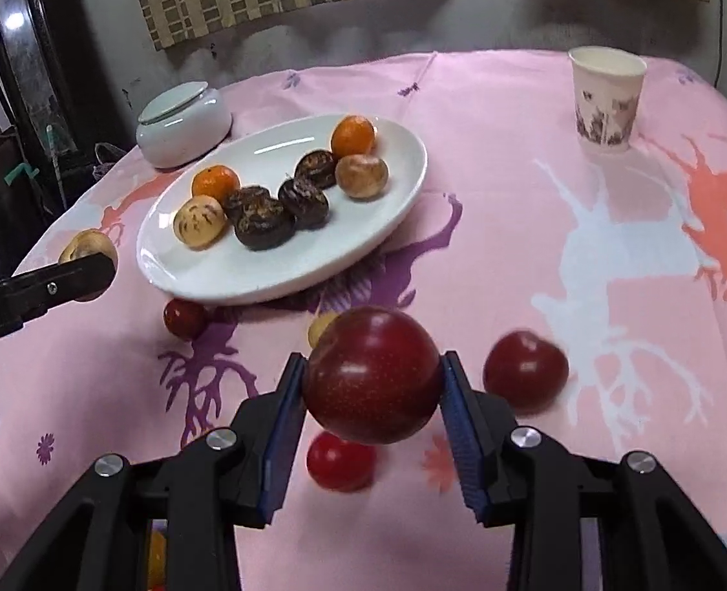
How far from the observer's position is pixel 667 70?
1.173 ft

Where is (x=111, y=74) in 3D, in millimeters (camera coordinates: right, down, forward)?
(-991, -824, 1131)

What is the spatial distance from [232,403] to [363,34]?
1.02 m

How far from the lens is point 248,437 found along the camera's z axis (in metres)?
0.08

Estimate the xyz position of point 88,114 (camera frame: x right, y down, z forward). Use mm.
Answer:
(-1026, -640, 1094)

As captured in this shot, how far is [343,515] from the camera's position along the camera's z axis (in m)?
0.17

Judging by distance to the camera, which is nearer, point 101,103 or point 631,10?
point 631,10

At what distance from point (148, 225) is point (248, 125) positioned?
0.24 metres

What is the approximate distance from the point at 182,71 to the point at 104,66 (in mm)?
409

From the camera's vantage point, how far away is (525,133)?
0.33 m

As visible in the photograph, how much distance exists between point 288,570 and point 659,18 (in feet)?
3.90

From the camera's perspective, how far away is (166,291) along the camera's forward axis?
0.25 metres

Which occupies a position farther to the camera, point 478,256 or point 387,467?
point 478,256

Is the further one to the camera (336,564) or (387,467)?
(387,467)

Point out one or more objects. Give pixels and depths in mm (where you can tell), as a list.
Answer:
- patterned paper cup [605,98]: 249 mm
- dark red plum [372,376]: 97 mm
- smaller red fruit [340,460]: 162 mm
- plate [381,221]

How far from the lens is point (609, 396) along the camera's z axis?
0.17m

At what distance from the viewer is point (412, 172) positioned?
28.9cm

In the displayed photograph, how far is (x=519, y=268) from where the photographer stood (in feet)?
0.78
